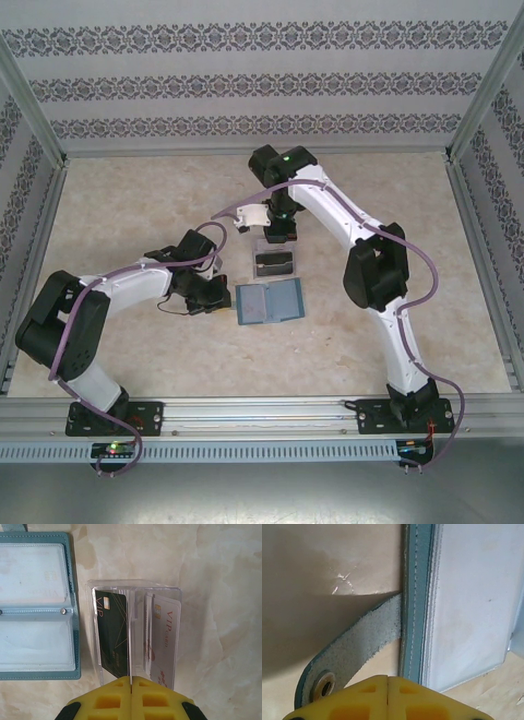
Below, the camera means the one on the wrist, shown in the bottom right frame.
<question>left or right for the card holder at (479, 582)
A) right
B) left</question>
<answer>A</answer>
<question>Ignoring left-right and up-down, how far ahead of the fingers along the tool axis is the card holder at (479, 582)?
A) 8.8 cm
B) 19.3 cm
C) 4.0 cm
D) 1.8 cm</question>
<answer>C</answer>
